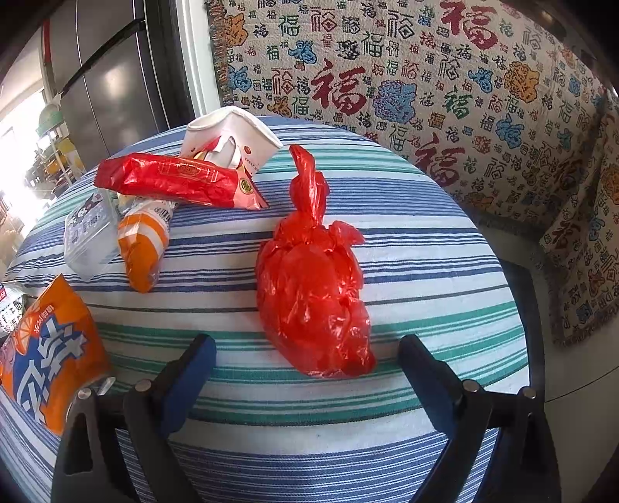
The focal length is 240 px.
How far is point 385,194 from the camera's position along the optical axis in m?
0.18

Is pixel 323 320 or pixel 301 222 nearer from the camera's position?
pixel 323 320

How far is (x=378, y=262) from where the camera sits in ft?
0.45

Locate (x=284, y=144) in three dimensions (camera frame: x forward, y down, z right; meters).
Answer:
(0.235, -0.133, -0.024)

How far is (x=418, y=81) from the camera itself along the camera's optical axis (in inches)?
11.89

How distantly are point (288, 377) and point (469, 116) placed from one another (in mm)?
521

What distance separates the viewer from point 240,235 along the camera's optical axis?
15.1 centimetres

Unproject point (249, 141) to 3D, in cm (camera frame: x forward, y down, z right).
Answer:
(15.7, -9.4, -4.2)

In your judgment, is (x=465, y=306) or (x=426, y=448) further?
(x=465, y=306)

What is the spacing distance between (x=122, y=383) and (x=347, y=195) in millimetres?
199

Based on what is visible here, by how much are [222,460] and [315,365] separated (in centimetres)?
6.3

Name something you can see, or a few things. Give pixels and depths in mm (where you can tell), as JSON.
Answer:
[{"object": "white paper cup", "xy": [232, 135], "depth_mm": 154}, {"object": "patterned sofa cover", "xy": [426, 77]}, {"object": "orange-and-white wrapper", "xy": [143, 247], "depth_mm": 114}, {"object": "tied red plastic bag", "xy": [313, 283], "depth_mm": 87}, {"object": "orange snack bag", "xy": [50, 348]}, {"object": "red wrapper", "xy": [174, 181], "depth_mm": 126}]

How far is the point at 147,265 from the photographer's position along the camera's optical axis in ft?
0.38

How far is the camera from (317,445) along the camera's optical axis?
80 mm

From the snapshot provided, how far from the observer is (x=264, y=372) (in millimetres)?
100

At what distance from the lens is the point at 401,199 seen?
17.7 centimetres

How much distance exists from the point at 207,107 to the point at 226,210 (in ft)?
1.49

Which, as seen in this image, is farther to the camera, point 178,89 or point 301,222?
point 178,89
